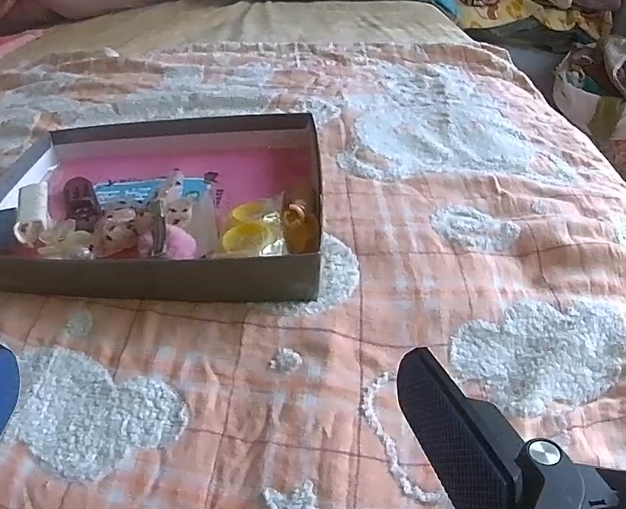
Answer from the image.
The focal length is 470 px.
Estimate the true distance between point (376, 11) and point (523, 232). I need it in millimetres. Approximately 857mm
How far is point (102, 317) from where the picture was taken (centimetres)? Approximately 30.2cm
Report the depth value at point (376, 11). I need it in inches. Approximately 40.1in
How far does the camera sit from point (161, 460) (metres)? Approximately 0.230m
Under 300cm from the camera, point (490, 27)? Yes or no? Yes
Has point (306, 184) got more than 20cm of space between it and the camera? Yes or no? Yes
